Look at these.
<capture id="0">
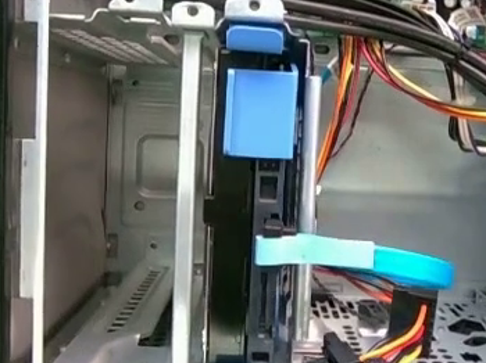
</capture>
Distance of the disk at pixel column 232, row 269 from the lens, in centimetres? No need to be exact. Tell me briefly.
Estimated at 18cm.

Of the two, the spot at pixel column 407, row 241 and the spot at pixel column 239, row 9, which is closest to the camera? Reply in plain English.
The spot at pixel column 239, row 9, by the look of it.

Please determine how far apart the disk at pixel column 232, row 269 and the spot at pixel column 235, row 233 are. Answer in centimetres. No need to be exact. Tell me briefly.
Looks like 1cm.

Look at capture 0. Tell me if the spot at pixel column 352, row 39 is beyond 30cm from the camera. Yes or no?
No

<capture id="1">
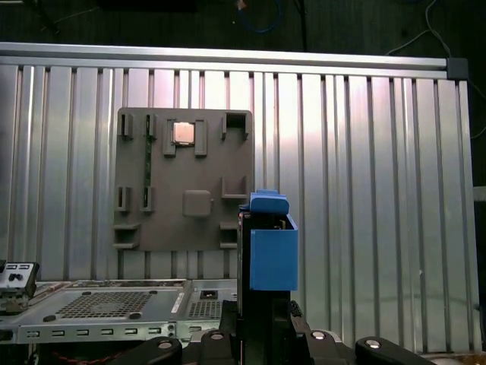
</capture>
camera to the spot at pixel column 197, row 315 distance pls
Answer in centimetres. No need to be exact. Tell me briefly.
Around 30cm.

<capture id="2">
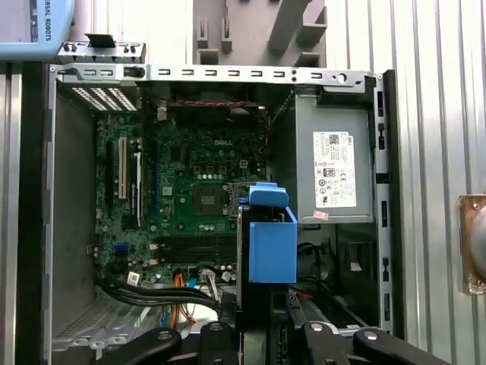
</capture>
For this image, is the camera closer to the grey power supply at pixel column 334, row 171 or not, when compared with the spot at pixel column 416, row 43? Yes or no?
Yes

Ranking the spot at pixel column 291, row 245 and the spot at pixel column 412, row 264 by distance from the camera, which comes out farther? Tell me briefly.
Looks like the spot at pixel column 412, row 264.

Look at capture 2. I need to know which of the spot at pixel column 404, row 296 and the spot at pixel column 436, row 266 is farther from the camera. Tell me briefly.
The spot at pixel column 436, row 266 lies farther out.

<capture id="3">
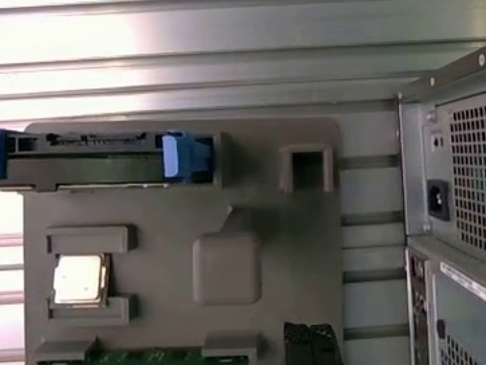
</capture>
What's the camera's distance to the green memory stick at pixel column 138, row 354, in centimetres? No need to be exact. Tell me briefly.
About 37cm from the camera.

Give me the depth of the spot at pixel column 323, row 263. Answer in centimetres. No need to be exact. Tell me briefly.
It's about 37cm away.

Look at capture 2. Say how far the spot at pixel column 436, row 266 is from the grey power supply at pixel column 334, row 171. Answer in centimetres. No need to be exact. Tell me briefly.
Just about 31cm.

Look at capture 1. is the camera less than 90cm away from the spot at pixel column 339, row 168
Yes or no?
Yes

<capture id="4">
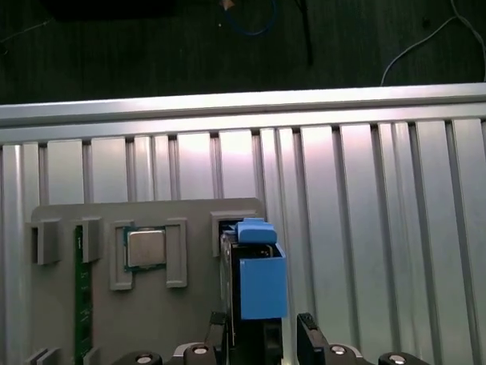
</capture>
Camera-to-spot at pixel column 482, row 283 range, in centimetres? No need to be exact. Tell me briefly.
Looks like 31cm.

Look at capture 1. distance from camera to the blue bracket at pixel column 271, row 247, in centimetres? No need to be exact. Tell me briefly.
Depth: 12cm.

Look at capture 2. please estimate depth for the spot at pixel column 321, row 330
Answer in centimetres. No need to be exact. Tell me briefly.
11cm from the camera.

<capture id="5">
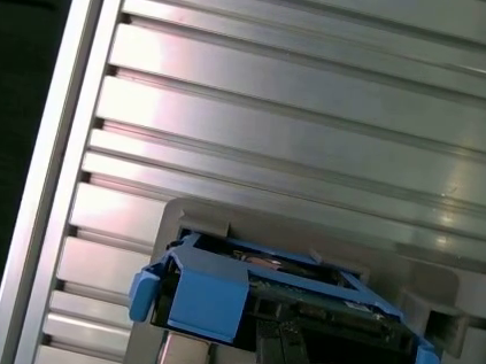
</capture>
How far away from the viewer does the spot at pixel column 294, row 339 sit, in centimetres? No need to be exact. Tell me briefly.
15cm.

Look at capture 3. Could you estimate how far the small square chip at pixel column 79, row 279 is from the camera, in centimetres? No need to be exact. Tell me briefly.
It's about 36cm away.

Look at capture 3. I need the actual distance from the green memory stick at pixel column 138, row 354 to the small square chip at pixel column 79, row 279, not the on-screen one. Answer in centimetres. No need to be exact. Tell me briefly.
6cm

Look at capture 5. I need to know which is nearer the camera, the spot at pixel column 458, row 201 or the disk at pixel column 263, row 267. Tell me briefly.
The disk at pixel column 263, row 267 is in front.

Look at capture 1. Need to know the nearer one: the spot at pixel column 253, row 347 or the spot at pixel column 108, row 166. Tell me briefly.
The spot at pixel column 253, row 347.

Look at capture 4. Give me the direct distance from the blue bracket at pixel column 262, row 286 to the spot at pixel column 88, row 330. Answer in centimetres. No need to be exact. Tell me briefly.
My estimate is 20cm.

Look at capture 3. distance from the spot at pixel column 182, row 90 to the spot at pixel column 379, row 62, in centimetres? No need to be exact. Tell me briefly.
Close to 14cm.

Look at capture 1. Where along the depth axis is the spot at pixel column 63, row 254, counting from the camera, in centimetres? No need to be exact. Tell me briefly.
Maybe 44cm.

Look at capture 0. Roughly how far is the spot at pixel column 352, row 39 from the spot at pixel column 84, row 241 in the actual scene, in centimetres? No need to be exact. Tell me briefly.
Around 16cm.

